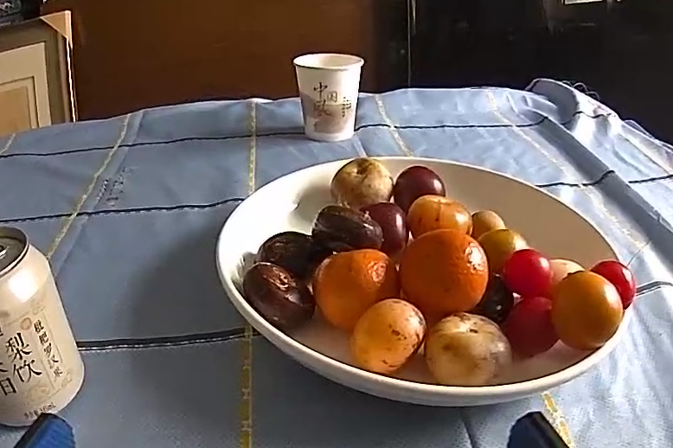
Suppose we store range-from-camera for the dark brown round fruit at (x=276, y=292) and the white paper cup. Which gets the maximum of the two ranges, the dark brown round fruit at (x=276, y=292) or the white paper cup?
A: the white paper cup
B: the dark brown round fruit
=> A
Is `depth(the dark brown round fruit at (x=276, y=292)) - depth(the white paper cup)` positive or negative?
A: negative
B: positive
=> A
